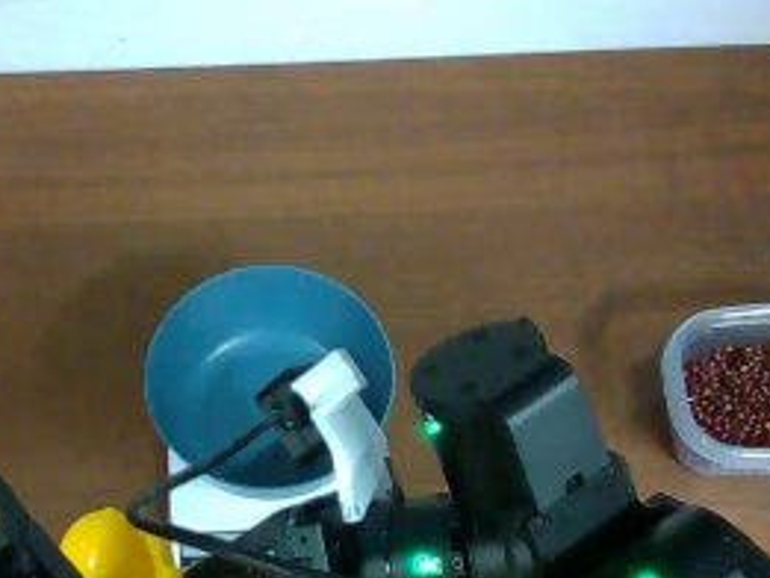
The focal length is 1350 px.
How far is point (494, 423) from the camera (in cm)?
51.5
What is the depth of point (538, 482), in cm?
51.7
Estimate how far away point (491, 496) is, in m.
0.544
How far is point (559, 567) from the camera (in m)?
0.536
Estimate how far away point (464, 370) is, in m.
0.536
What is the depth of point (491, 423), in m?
0.518
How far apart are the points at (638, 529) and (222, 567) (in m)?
0.199
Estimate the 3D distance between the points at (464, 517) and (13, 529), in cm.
20.7
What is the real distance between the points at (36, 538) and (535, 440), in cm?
24.4
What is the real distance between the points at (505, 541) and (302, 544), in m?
0.086
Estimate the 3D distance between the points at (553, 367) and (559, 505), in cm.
5.5
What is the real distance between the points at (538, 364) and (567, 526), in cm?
6.6
